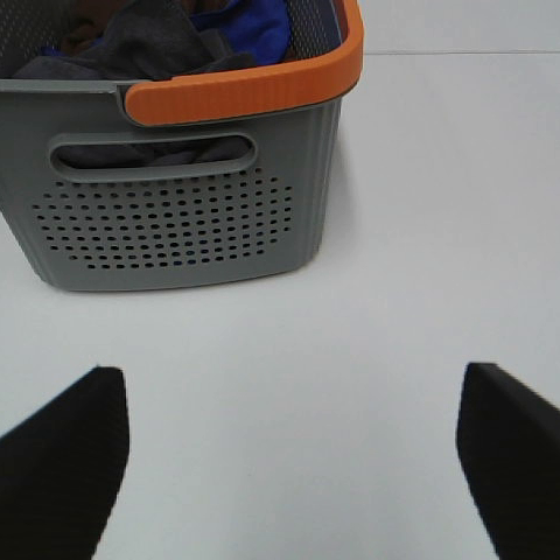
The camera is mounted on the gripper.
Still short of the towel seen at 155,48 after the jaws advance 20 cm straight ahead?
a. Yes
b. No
a
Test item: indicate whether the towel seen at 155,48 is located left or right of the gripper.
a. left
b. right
a
